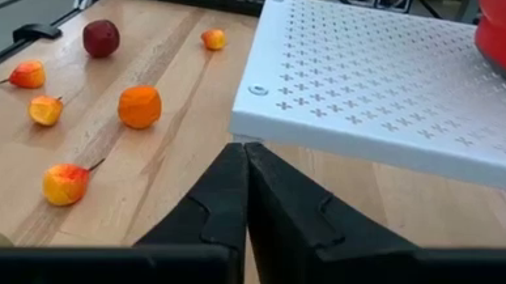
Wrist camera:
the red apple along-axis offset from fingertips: 42 centimetres
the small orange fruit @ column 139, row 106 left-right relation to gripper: left
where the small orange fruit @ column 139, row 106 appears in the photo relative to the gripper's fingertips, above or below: above
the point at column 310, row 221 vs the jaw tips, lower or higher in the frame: lower
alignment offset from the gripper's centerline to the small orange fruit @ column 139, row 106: 7 centimetres left, 10 centimetres down
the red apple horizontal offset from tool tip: 14 centimetres left
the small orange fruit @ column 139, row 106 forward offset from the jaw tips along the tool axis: 27 centimetres
